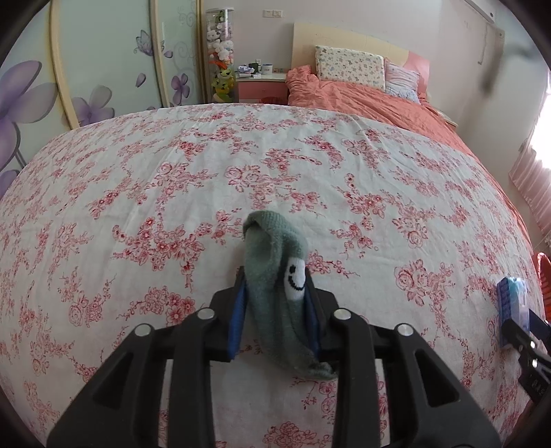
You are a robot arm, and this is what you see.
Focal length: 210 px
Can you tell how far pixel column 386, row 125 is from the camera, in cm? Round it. 30cm
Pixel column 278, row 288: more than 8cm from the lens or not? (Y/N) Y
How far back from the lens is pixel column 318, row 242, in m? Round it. 0.15m
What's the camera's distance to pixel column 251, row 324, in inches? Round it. 4in
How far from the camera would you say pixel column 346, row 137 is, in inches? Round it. 10in
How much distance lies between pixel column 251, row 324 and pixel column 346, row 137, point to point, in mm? 244mm
